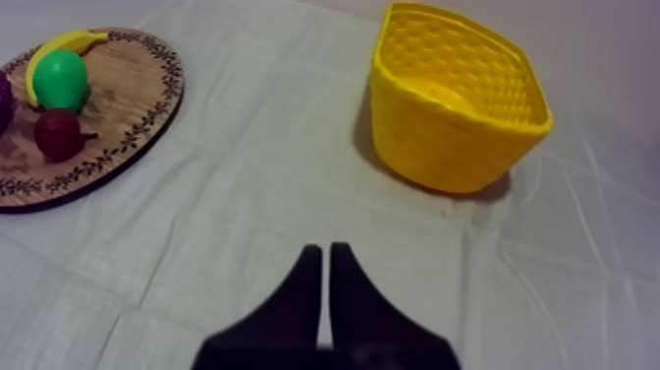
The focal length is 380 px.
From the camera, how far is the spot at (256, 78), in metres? Looks like 0.428 metres.
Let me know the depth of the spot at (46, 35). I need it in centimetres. That's 42.0 centimetres.
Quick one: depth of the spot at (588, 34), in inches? Depth: 20.6 inches.
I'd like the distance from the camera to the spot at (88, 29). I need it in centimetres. 44.3 centimetres.
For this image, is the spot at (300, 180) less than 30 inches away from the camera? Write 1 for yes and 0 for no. 1
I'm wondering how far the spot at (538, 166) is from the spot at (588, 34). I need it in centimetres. 30.9 centimetres or so.
